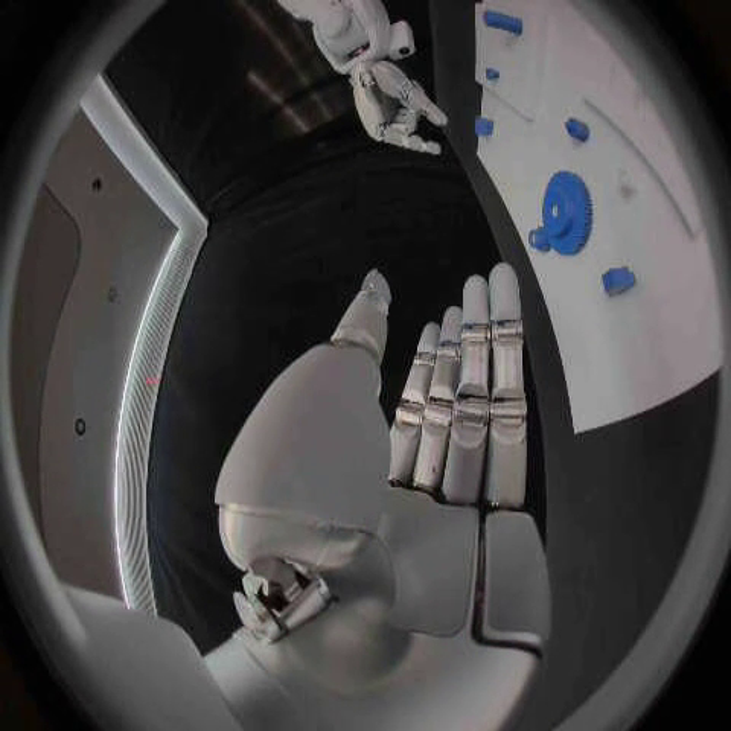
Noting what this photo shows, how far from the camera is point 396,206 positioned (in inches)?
35.68

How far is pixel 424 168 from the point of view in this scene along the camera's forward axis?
977mm

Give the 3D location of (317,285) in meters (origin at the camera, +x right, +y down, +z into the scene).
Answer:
(-0.222, -0.276, 0.846)

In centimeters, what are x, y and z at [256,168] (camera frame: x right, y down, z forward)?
(-80.5, -113.1, 109.1)

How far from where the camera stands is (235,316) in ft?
2.946

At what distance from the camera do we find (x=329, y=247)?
901mm

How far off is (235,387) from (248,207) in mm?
1139

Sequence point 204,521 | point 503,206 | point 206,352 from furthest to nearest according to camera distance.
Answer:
point 206,352, point 204,521, point 503,206

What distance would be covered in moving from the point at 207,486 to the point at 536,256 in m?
1.138

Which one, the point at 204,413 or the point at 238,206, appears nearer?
the point at 204,413

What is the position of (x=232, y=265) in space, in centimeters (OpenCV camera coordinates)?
(-82.6, -48.2, 103.1)

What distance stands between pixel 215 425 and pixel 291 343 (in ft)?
1.524

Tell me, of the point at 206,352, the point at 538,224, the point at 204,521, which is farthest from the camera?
the point at 206,352

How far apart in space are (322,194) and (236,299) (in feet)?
2.271

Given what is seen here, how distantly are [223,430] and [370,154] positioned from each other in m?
1.540

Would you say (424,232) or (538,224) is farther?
(424,232)

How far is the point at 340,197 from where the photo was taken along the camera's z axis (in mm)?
1010

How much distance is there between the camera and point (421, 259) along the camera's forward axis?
78.6cm

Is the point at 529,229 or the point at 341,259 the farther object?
the point at 341,259

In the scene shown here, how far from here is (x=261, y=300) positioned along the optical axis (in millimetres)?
890

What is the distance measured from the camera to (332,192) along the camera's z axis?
1038mm

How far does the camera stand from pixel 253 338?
83.2cm

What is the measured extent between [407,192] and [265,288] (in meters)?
0.822
